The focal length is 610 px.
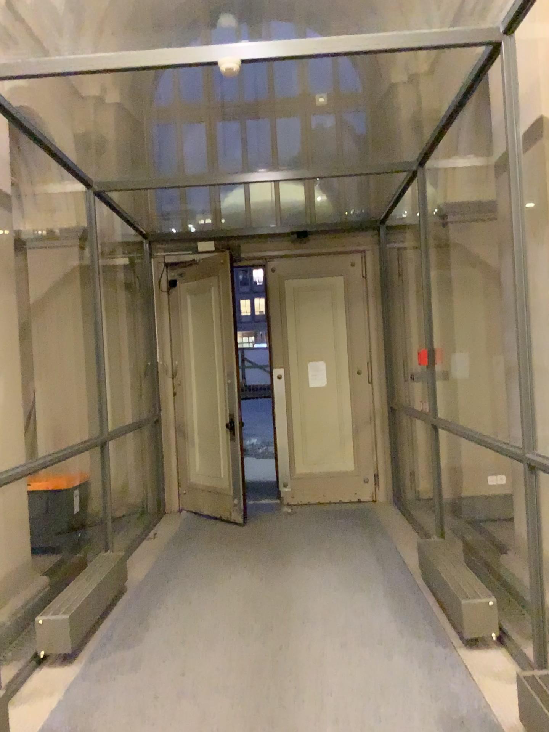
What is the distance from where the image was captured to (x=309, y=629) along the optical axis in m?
3.62

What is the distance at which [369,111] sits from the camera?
4.01m

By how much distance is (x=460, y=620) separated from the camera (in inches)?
135

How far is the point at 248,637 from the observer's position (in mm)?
3555

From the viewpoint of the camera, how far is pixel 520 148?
3.03 meters

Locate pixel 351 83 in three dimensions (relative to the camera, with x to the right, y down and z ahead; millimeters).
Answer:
(464, -1625, 3590)

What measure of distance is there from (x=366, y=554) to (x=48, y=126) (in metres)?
3.90

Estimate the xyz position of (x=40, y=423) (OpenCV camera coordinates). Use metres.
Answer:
(-1.78, 0.50, 4.64)

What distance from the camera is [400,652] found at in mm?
3314

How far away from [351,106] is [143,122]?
4.50ft

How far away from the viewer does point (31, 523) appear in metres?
4.78

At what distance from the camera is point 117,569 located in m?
4.24

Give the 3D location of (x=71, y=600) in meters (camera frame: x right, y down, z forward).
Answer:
(-1.21, 1.46, 3.65)

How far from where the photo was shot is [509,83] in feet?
10.0

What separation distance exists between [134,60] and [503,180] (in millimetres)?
1928

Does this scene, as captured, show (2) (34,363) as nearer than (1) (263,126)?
No

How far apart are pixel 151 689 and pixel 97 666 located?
435 millimetres

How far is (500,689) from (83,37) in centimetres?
372

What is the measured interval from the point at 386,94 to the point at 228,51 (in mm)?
1202
